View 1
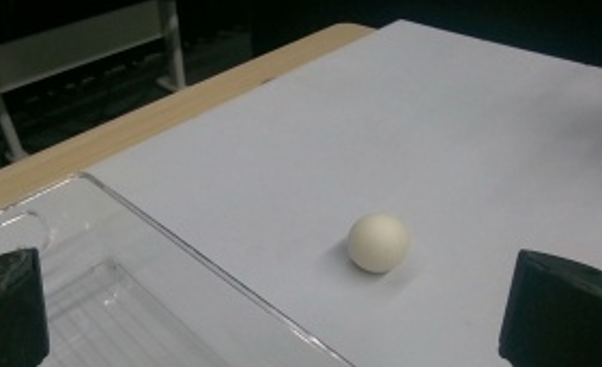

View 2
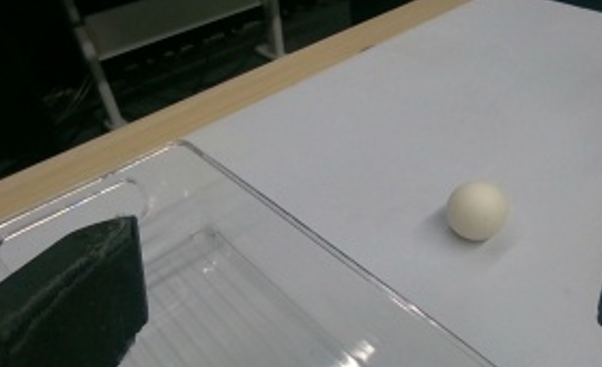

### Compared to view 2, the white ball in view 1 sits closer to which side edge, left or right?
Left.

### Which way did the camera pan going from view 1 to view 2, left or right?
Left.

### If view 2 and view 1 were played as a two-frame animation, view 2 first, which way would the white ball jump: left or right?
Left.

